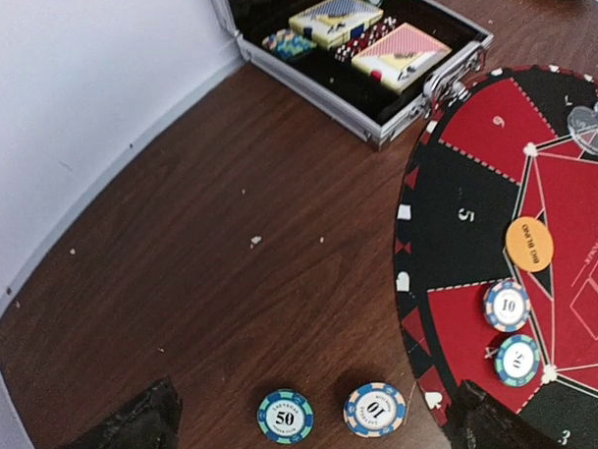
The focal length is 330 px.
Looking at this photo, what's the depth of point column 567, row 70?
29.2 centimeters.
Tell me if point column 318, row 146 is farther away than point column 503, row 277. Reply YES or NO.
YES.
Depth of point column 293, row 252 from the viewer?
26.8 centimeters.
